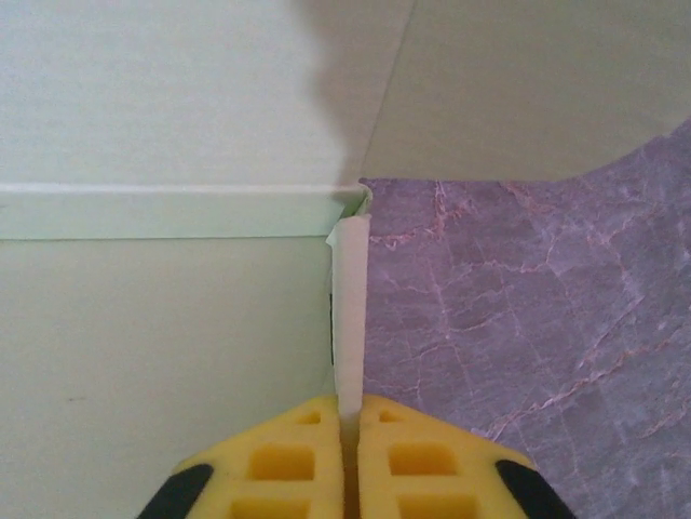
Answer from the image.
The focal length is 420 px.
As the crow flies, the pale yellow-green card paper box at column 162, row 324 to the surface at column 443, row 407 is 0.083 m.
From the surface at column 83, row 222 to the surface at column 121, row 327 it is 0.027 m.
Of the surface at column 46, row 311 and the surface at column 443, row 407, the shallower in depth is the surface at column 46, row 311.
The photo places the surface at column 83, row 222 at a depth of 0.102 m.
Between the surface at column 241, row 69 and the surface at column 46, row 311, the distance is 0.076 m.
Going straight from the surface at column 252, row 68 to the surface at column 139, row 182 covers 0.039 m.
